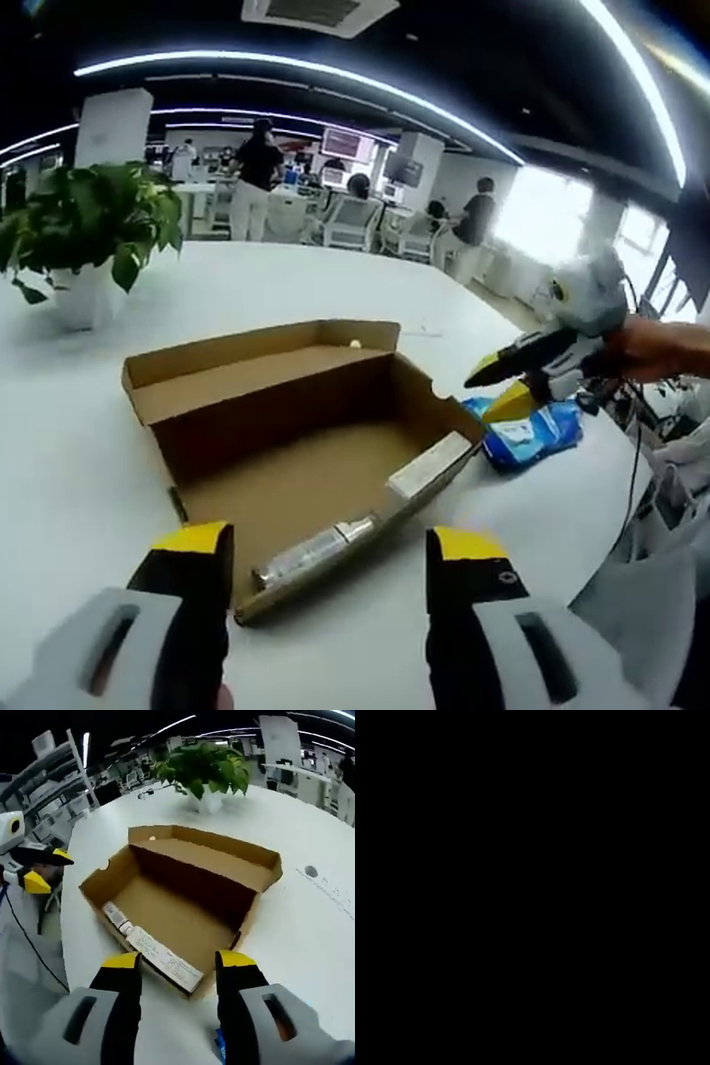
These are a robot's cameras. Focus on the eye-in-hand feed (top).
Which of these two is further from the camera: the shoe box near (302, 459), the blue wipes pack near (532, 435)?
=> The blue wipes pack.
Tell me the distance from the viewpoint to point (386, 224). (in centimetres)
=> 335.6 centimetres.
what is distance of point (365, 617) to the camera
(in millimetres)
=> 192 millimetres.
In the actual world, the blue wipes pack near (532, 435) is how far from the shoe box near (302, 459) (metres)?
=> 0.350 metres.
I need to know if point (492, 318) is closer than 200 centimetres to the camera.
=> Yes.
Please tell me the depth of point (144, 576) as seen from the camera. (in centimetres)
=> 5.2 centimetres.
